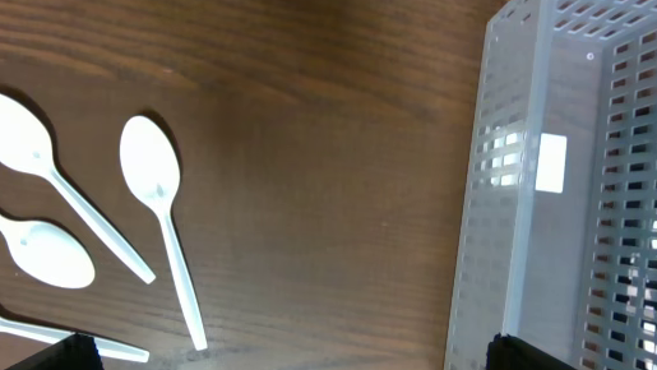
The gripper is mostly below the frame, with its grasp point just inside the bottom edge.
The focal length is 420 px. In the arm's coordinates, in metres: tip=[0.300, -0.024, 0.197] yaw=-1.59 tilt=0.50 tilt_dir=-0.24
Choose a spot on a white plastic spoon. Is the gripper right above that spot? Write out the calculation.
White plastic spoon: at (12, 133)
Going straight down, the gripper lands at: (252, 267)
Offset right in the image ≈ -0.166 m
Offset up in the image ≈ 0.092 m
Image right, in the arm's axes = (cos(yaw), sin(yaw)) = (cos(-1.59), sin(-1.59)) = (-0.019, -1.000)
Image up, in the arm's axes = (-sin(yaw), cos(yaw)) = (1.000, -0.019)
Move = offset right * image right + offset up * image up = -0.166 * (-0.019, -1.000) + 0.092 * (1.000, -0.019) = (0.095, 0.164) m
New position = tip + move = (0.300, -0.024) + (0.095, 0.164) = (0.395, 0.140) m
Length of the move = sqrt(0.095^2 + 0.164^2) = 0.190 m
Lined up (within 0.02 m)? 0.190 >= 0.02, so no
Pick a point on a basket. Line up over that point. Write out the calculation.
Basket: at (573, 281)
Going straight down, the gripper lands at: (252, 267)
Offset right in the image ≈ 0.253 m
Offset up in the image ≈ -0.011 m
Image right, in the arm's axes = (cos(yaw), sin(yaw)) = (cos(-1.59), sin(-1.59)) = (-0.019, -1.000)
Image up, in the arm's axes = (-sin(yaw), cos(yaw)) = (1.000, -0.019)
Move = offset right * image right + offset up * image up = 0.253 * (-0.019, -1.000) + (-0.011) * (1.000, -0.019) = (-0.016, -0.253) m
New position = tip + move = (0.300, -0.024) + (-0.016, -0.253) = (0.284, -0.277) m
Length of the move = sqrt((-0.016)^2 + (-0.253)^2) = 0.254 m
Already lined up (within 0.02 m)? 0.254 >= 0.02, so no
